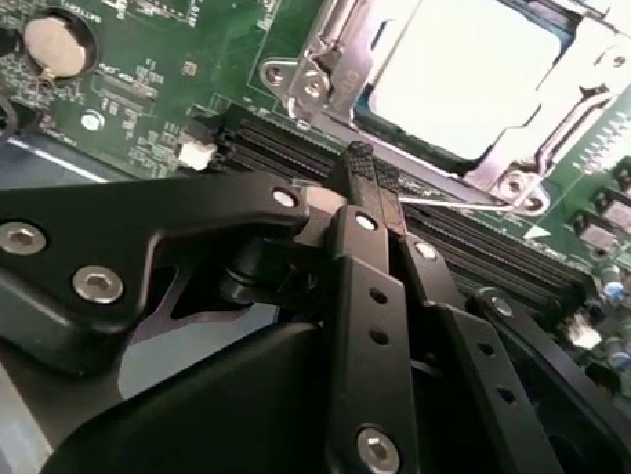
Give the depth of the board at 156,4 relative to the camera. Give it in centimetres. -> Approximately 16.3 centimetres
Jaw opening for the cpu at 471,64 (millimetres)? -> Approximately 42 millimetres
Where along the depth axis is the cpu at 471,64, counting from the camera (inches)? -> Approximately 5.9 inches
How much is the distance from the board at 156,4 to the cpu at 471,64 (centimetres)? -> Approximately 9.4 centimetres
